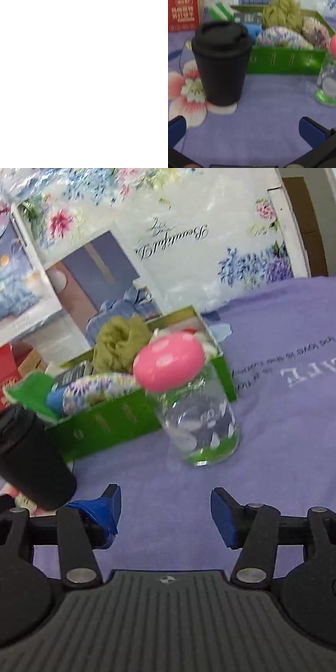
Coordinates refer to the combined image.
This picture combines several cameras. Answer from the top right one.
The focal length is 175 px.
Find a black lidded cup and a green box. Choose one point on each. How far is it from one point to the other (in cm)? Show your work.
Black lidded cup: pixel (221, 62), depth ≈ 21.8 cm
Green box: pixel (285, 60), depth ≈ 32.8 cm
Gap in the image plane ≈ 10.9 cm
Depth gap = 32.8 - 21.8 = 11.0 cm
Total distance = √(gap in the image plane² + depth gap²) = √(10.9² + 11.0²) = 15.5 cm
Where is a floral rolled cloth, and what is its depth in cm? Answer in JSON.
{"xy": [281, 36], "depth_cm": 28.3}
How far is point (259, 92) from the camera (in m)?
0.314
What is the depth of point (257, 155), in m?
0.217
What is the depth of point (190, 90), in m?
0.303
